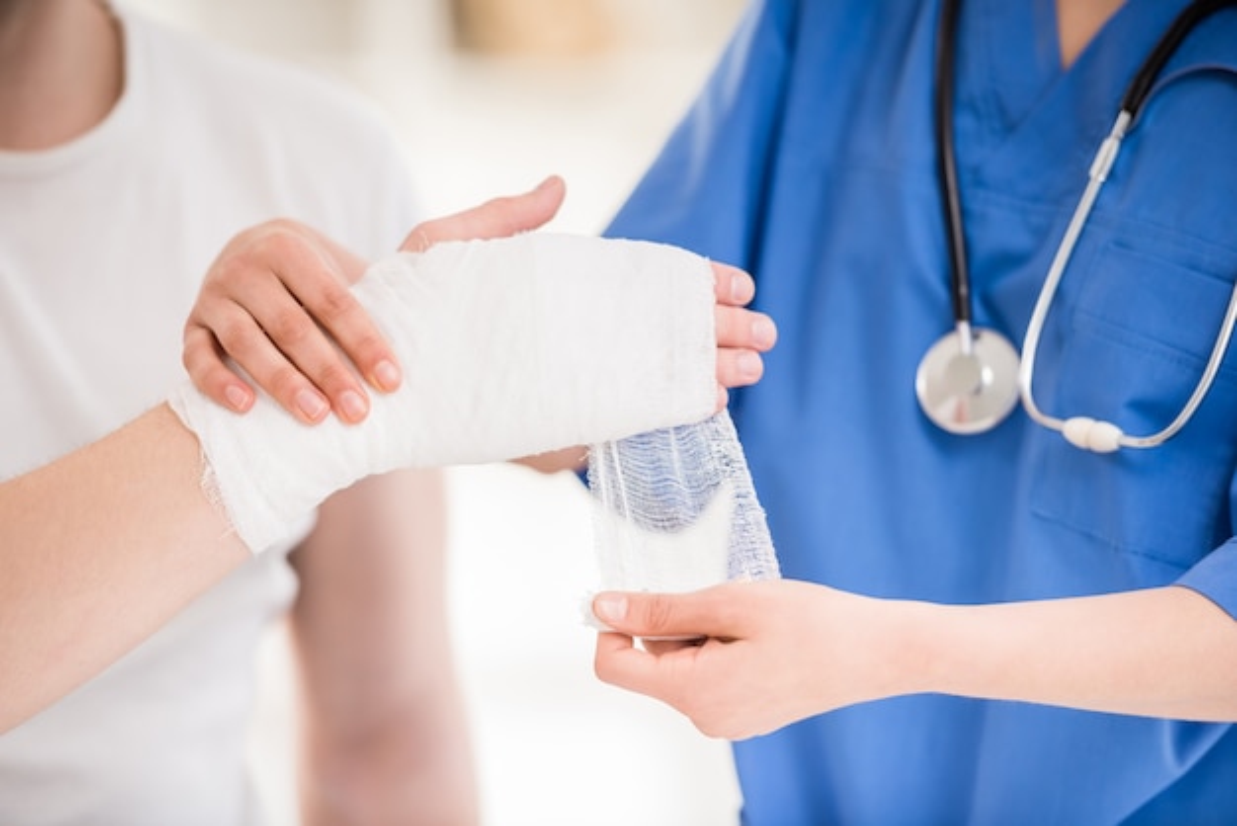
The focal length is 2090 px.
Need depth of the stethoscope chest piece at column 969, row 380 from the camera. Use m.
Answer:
Roughly 0.837 m
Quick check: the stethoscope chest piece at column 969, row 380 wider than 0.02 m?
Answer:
Yes
